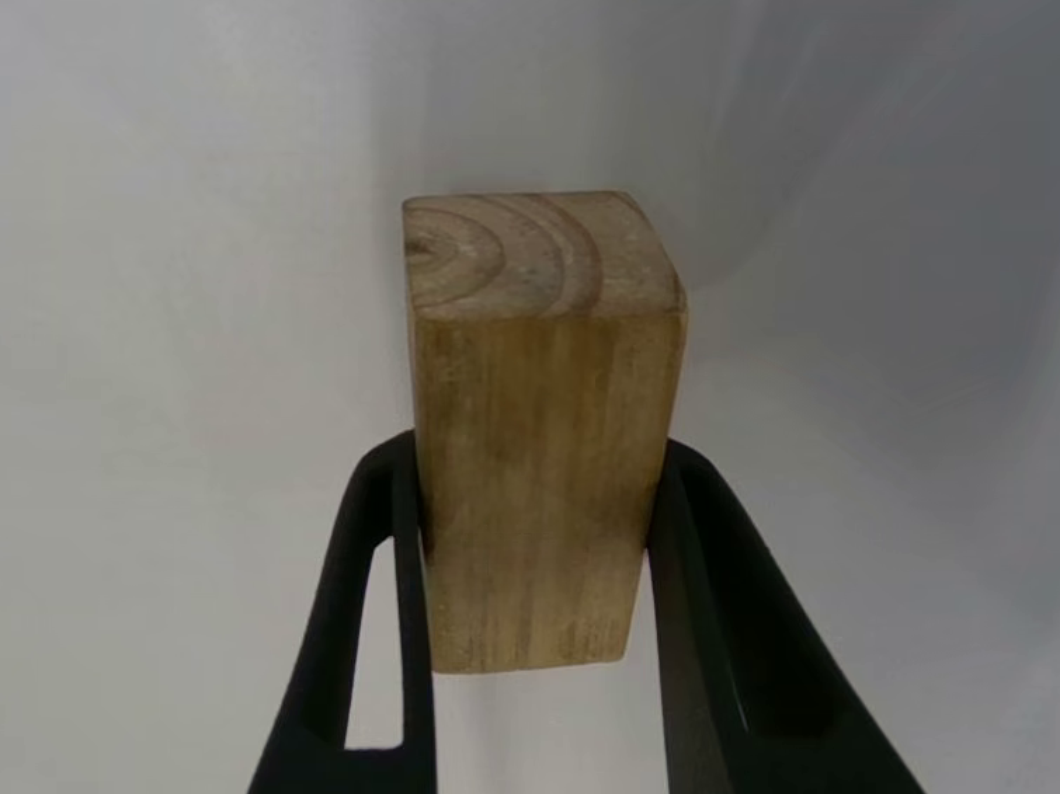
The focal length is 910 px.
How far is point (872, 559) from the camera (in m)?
0.155
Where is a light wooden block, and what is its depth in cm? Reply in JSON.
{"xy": [539, 408], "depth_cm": 10.0}
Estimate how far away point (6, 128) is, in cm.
12.9
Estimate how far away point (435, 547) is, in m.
0.112
